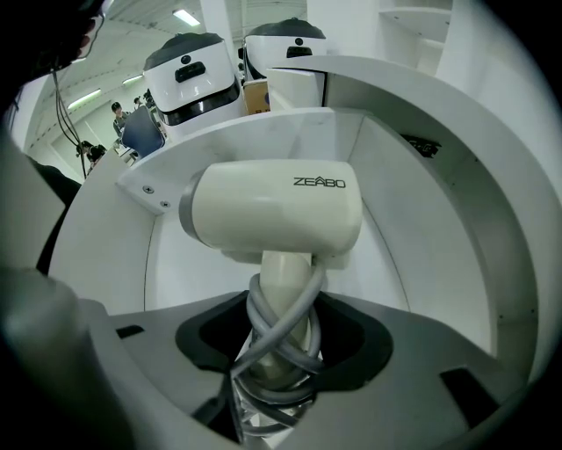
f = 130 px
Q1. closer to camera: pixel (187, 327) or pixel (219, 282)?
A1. pixel (187, 327)

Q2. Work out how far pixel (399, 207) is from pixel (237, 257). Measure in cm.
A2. 15.3

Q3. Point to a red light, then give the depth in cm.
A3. Not in frame.

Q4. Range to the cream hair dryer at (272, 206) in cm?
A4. 8.2

